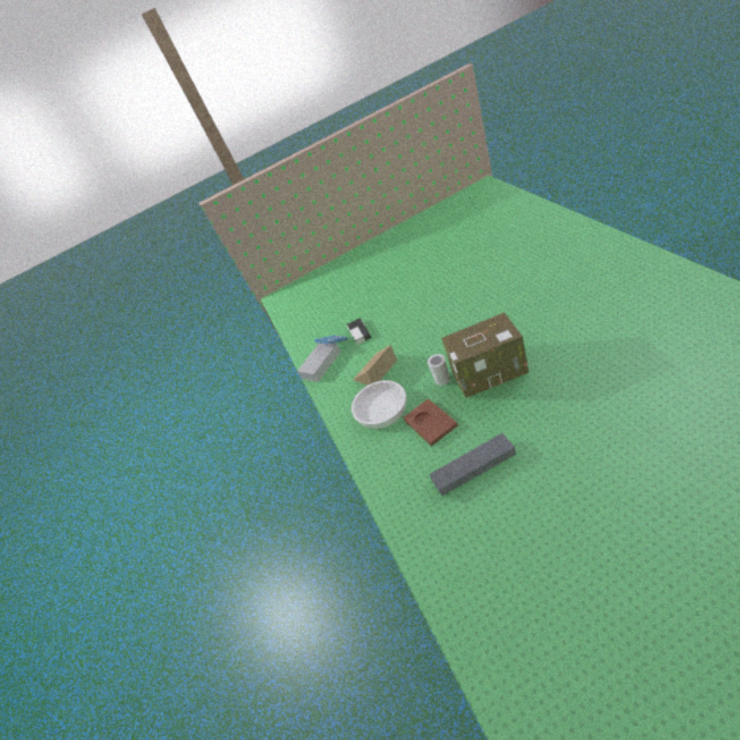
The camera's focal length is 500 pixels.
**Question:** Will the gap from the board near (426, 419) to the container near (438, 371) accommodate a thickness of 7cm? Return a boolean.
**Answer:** false

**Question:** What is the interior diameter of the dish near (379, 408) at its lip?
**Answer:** 10cm

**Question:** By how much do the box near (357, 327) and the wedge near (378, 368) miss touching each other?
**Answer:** 6cm

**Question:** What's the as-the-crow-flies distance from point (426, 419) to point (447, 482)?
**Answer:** 16cm

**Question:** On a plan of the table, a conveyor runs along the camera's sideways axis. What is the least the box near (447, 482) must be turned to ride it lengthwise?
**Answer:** 22°

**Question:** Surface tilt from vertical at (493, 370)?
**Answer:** 0°

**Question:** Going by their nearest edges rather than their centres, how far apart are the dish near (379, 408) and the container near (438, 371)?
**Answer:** 6cm

